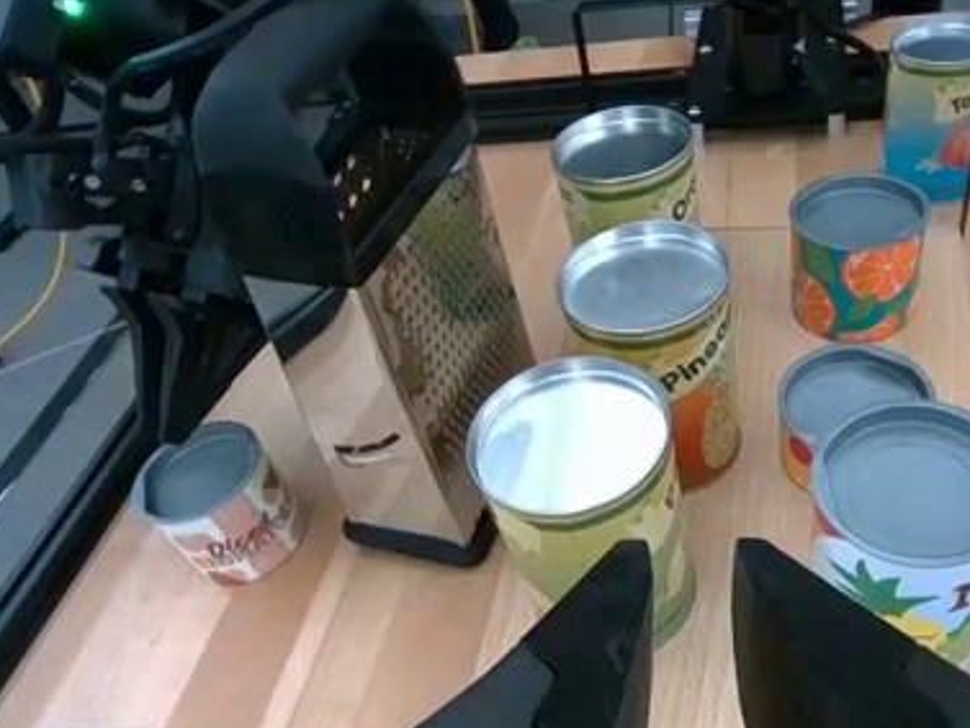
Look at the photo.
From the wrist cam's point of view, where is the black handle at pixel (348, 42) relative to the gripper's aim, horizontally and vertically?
left: 10.2 centimeters / up: 8.2 centimeters
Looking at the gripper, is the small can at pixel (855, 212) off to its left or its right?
right
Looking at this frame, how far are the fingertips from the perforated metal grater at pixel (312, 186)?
21.6 centimeters
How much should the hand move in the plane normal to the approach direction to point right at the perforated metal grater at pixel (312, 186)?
left: 10.7 centimeters / up: 3.6 centimeters
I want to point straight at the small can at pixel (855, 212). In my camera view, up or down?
up
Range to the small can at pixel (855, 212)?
39.7 centimeters
